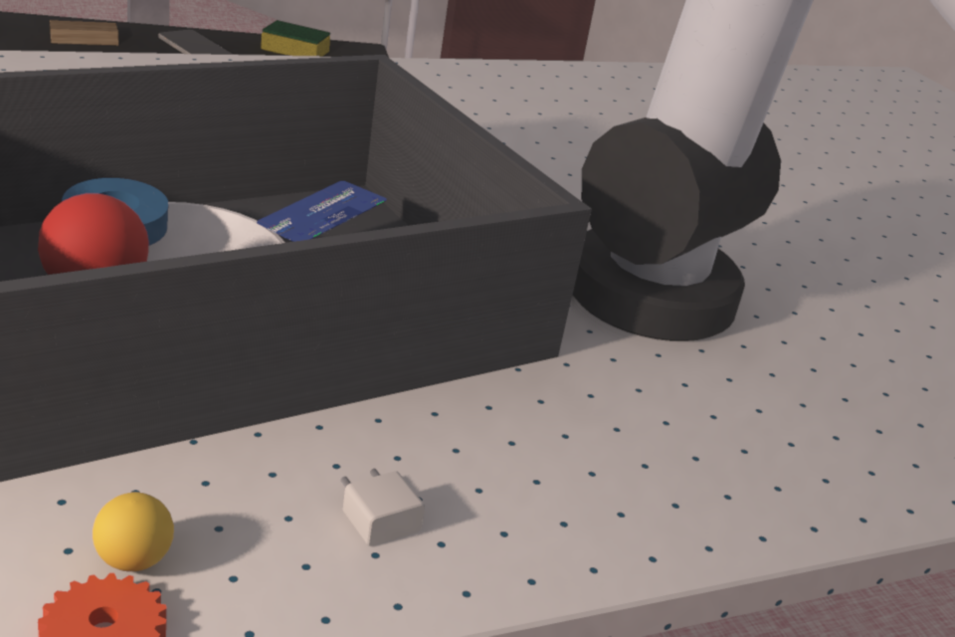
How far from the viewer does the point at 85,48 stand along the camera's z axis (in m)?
2.019

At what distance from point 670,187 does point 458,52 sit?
86.85 inches

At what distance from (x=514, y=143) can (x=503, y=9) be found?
6.077ft

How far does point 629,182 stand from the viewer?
0.822 meters

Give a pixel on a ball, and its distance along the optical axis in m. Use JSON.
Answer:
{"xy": [132, 531], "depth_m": 0.552}

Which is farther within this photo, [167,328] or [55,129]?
[55,129]

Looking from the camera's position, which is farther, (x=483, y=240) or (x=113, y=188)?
(x=113, y=188)

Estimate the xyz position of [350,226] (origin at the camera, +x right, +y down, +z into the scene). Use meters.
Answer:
(-0.106, -0.077, 0.932)

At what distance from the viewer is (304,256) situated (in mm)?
646

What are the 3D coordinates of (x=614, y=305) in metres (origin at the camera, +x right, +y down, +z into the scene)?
(0.104, -0.010, 0.850)

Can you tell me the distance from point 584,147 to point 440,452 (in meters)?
0.558

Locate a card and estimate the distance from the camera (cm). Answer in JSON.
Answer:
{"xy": [321, 211], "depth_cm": 84.3}

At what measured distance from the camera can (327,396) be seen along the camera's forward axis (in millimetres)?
712

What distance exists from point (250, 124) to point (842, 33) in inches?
82.99

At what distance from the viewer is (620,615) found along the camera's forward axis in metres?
0.610

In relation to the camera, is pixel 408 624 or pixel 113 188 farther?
pixel 113 188

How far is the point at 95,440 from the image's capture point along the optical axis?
25.00 inches

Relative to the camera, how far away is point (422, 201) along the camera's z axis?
3.027 ft

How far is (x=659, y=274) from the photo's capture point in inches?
33.72
